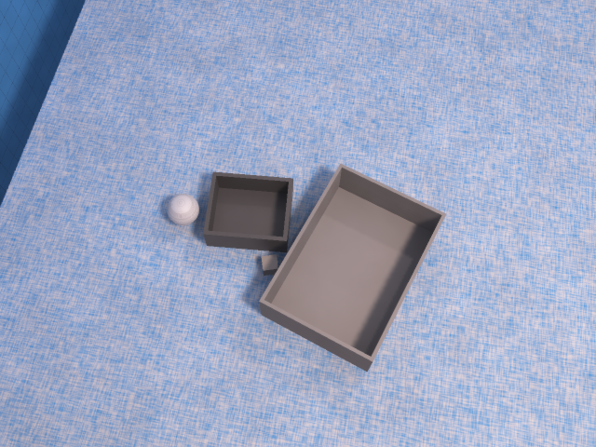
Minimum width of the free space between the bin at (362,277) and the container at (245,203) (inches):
0.4
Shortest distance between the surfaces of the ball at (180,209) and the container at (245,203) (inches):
0.5
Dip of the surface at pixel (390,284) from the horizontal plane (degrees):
0
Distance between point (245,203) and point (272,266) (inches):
3.9
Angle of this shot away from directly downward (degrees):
24
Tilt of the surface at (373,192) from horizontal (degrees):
90
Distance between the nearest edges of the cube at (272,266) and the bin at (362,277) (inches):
0.3
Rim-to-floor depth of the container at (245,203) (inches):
1.3
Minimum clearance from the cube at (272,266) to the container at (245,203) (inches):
0.4
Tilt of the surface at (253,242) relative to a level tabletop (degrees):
89
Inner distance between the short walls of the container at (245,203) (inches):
3.6
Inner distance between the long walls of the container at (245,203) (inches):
3.0
